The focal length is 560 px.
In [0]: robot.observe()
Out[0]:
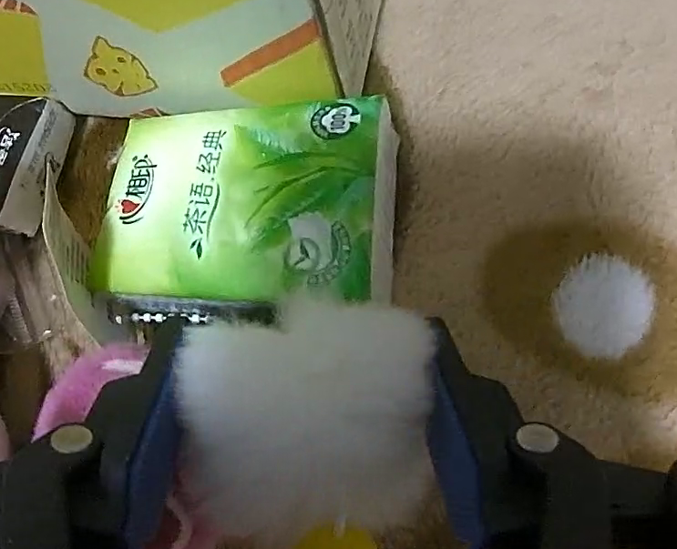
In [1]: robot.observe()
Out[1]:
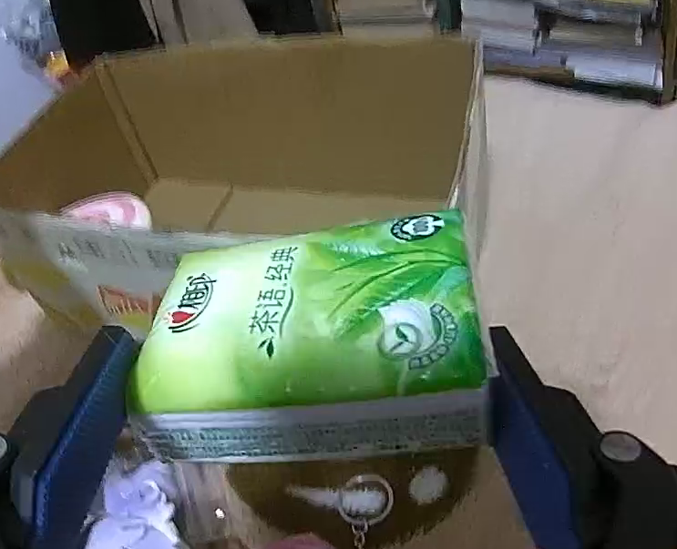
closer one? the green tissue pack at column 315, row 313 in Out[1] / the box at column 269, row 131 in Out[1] green tissue pack
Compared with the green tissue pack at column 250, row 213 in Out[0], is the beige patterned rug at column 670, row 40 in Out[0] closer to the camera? No
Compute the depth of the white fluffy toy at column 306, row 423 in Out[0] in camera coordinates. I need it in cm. 9.4
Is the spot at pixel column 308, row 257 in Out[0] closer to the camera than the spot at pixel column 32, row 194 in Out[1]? Yes
